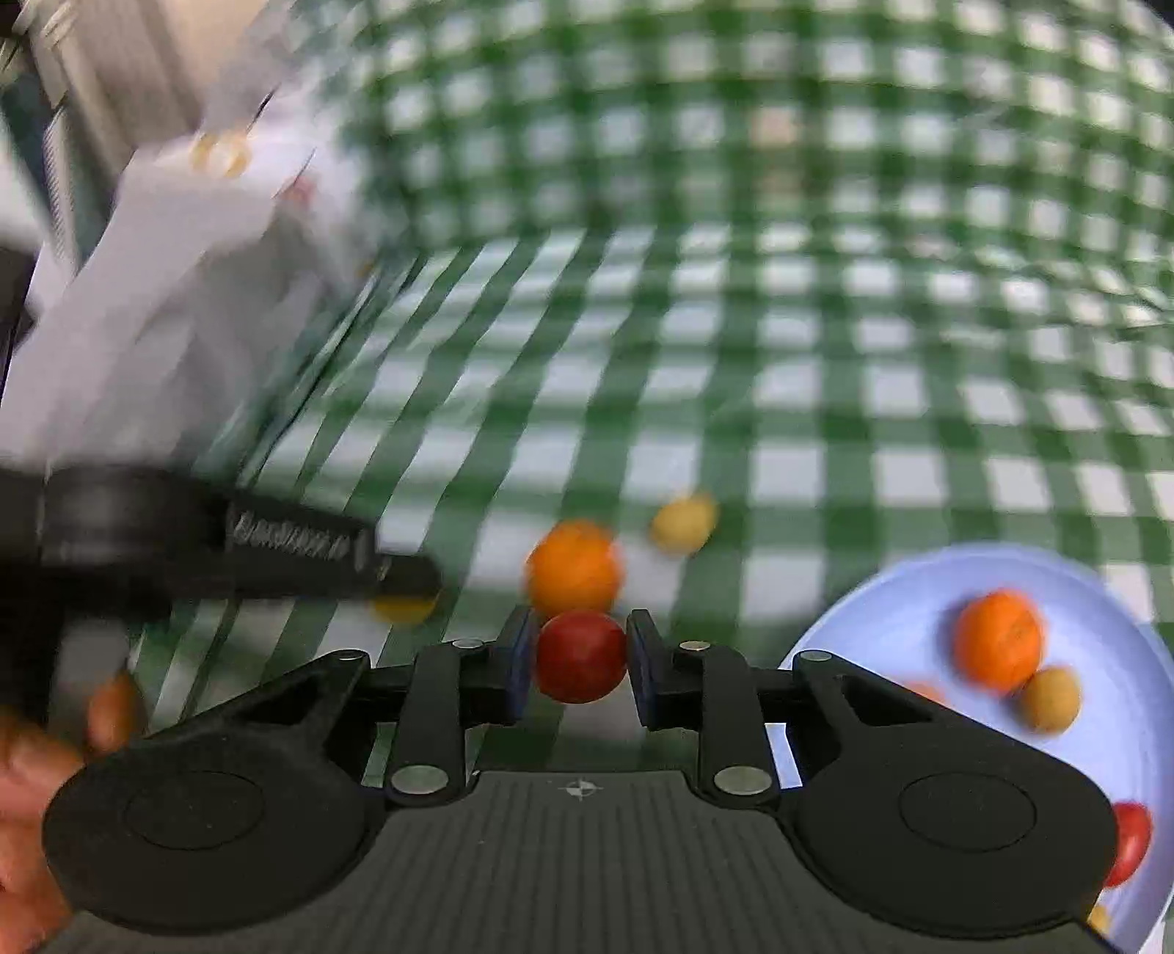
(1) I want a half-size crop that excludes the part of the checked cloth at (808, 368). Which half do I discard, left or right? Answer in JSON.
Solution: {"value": "right"}
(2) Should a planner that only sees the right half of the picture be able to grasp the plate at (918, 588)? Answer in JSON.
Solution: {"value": "yes"}
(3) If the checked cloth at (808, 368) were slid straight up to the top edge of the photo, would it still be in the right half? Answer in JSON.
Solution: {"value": "yes"}
